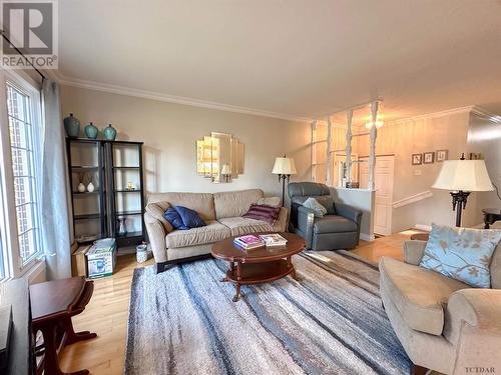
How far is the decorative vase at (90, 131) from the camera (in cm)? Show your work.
Edges: (91, 122), (91, 139)
Actual size ≈ 22.0 cm
Size in pixels = 139 - 122 = 17 px
Focal length ≈ 220 px
Depth = focal length * actual size / size in pixels = 220 * 22.0 / 17 = 284.7 cm
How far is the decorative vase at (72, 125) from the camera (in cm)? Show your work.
Edges: (70, 113), (74, 137)
Actual size ≈ 31.2 cm
Size in pixels = sqrt((74 - 70)^2 + (137 - 113)^2) = 24 px
Depth = focal length * actual size / size in pixels = 220 * 31.2 / 24 = 286.0 cm
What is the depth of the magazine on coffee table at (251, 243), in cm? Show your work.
Edges: (235, 244), (263, 240)
Actual size ≈ 30.0 cm
Size in pixels = sqrt((263 - 235)^2 + (244 - 240)^2) = 28 px
Depth = focal length * actual size / size in pixels = 220 * 30.0 / 28 = 235.7 cm
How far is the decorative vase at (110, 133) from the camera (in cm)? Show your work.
Edges: (110, 123), (110, 140)
Actual size ≈ 22.9 cm
Size in pixels = 140 - 123 = 17 px
Depth = focal length * actual size / size in pixels = 220 * 22.9 / 17 = 296.4 cm
